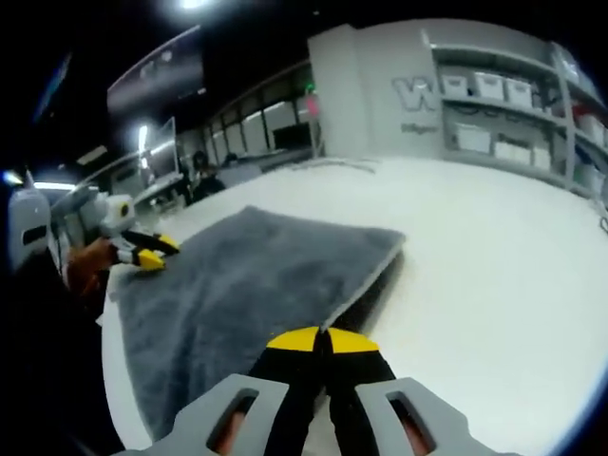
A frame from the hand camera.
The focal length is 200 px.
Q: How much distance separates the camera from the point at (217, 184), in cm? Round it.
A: Around 285 centimetres.
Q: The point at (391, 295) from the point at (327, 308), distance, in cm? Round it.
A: My estimate is 6 centimetres.
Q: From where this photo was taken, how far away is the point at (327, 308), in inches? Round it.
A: Close to 6 inches.
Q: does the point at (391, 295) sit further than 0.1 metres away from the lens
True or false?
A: True
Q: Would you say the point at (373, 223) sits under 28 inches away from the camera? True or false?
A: True
